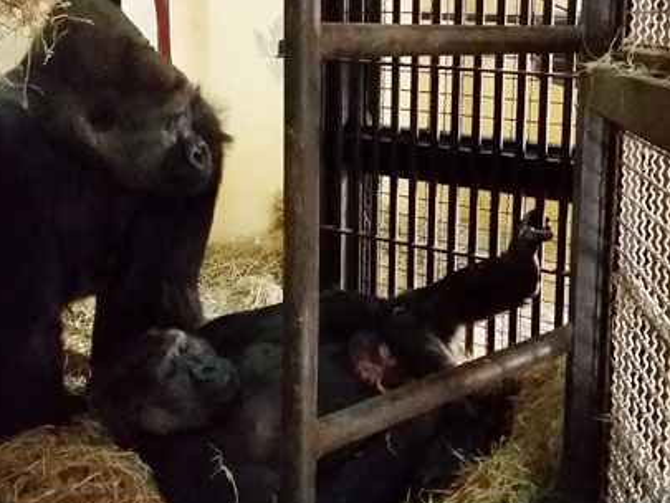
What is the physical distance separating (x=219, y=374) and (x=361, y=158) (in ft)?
3.16

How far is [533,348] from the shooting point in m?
1.70

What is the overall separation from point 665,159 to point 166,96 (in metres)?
1.29

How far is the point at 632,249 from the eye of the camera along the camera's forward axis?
160 cm

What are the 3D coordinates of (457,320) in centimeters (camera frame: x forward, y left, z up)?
(219, -24, -14)

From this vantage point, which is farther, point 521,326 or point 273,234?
point 273,234

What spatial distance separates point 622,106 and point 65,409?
4.53 ft

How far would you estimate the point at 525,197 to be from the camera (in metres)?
2.64

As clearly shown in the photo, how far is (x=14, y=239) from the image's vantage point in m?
2.26

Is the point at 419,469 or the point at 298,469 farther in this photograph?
the point at 419,469

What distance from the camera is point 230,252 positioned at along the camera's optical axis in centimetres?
357

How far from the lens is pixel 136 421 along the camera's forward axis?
2.06m

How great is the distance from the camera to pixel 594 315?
170 cm

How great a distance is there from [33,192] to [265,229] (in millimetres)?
1363

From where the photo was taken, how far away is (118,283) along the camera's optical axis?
8.42 feet

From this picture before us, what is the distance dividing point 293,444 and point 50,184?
1204 millimetres

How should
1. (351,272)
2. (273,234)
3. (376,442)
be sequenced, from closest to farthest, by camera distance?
(376,442) → (351,272) → (273,234)

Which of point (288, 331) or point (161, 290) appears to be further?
point (161, 290)

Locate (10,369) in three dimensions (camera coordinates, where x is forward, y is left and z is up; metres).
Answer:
(2.29, 0.67, -0.24)

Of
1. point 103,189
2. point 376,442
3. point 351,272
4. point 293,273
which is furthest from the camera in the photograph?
point 351,272

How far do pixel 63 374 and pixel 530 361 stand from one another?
1.25 meters

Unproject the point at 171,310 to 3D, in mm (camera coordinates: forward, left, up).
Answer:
(2584, 380, -136)

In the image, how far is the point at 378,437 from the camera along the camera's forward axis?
2024 mm
